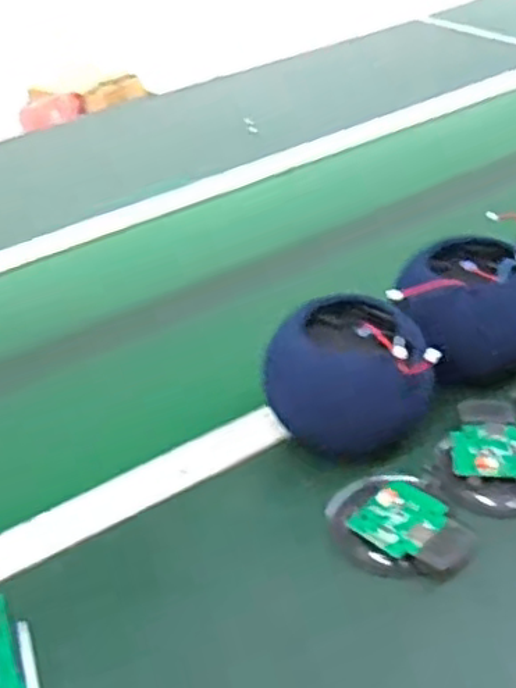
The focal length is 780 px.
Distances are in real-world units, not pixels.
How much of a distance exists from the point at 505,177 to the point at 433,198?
3.87 inches

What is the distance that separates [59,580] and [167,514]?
0.09 meters

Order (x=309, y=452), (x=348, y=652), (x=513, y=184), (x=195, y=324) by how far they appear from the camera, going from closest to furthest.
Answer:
1. (x=348, y=652)
2. (x=309, y=452)
3. (x=513, y=184)
4. (x=195, y=324)

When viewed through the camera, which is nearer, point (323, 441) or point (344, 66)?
point (323, 441)

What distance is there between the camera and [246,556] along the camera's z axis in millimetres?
574

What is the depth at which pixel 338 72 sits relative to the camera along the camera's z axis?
1.26m

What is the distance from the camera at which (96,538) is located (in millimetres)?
592

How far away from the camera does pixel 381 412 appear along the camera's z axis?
626 millimetres

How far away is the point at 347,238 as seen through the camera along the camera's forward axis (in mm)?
1124

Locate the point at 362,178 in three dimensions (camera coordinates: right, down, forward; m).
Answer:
(0.146, -0.233, 1.095)

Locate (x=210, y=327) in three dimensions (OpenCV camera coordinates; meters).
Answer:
(-0.071, -0.025, 1.148)

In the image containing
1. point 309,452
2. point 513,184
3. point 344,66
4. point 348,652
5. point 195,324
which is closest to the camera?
point 348,652

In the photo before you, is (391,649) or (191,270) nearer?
(391,649)

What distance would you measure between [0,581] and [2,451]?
53.5cm

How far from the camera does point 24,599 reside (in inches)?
21.55

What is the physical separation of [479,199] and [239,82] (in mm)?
428

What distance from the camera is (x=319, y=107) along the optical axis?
1248 mm

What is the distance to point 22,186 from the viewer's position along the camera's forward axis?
115.7 cm

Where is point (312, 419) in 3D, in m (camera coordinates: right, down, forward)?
(0.044, 0.061, 0.631)

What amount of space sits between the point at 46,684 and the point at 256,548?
0.17m

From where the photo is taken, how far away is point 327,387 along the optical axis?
2.073ft

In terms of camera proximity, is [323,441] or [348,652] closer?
[348,652]

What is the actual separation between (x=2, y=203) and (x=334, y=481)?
748 mm
